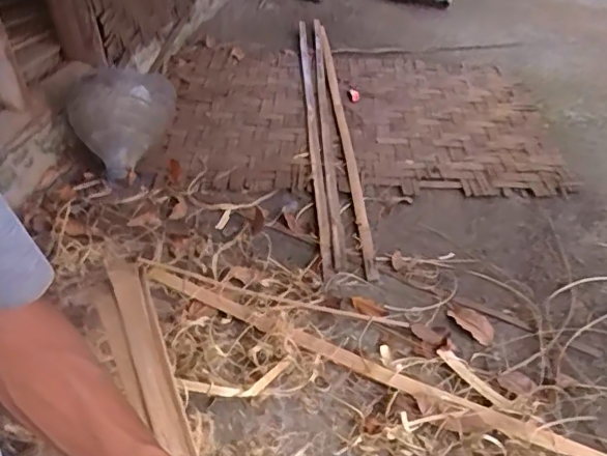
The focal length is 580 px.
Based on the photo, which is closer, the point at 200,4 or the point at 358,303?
the point at 358,303

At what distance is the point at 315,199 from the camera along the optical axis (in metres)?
1.274

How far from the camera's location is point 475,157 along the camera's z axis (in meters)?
1.445

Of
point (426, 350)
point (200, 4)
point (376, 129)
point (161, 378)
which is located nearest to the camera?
point (161, 378)

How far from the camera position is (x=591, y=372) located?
0.952 metres

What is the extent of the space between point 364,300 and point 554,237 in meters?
0.452

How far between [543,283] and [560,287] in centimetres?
3.1

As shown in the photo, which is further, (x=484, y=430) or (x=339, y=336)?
(x=339, y=336)

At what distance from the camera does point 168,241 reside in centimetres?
112.6

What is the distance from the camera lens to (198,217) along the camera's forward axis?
3.999ft

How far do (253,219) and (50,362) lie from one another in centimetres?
81.5

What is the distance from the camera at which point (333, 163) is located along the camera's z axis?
4.381ft

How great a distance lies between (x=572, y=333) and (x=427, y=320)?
0.810 ft

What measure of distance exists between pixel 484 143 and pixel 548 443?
2.728 ft

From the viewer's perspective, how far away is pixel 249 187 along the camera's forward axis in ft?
4.327

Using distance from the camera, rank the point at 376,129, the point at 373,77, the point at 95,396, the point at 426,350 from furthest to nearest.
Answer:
the point at 373,77
the point at 376,129
the point at 426,350
the point at 95,396

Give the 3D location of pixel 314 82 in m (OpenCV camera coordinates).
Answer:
(0.031, -0.420, 1.674)

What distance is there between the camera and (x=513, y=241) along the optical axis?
1.208 meters

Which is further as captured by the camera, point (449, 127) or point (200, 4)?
point (200, 4)

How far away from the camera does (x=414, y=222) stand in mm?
1246

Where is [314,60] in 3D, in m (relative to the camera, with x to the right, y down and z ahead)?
(0.033, -0.513, 1.780)

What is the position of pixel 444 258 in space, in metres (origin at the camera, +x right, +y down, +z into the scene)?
(0.280, 0.061, 1.152)

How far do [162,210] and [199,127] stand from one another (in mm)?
356
